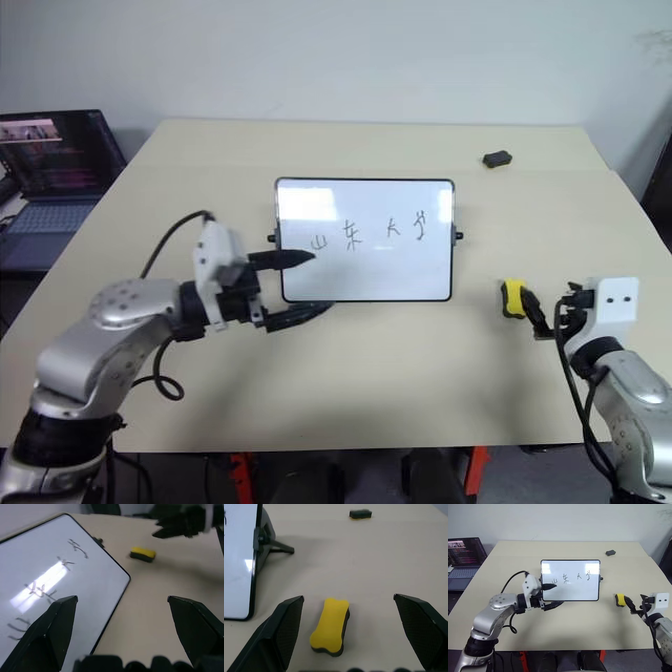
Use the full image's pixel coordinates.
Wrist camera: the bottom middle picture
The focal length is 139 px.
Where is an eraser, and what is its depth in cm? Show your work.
Pixel: (330, 626)
Edges: (325, 652), (334, 599)
Size in the image = sqrt((334 - 325)**2 + (652 - 599)**2) = 54 px
Real size ~ 6.2 cm
Distance from the camera = focal length * real size / size in the image = 139 * 6.2 / 54 = 16.0 cm
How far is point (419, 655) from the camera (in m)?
0.07
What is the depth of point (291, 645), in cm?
7.6
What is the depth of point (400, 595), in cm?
9.4
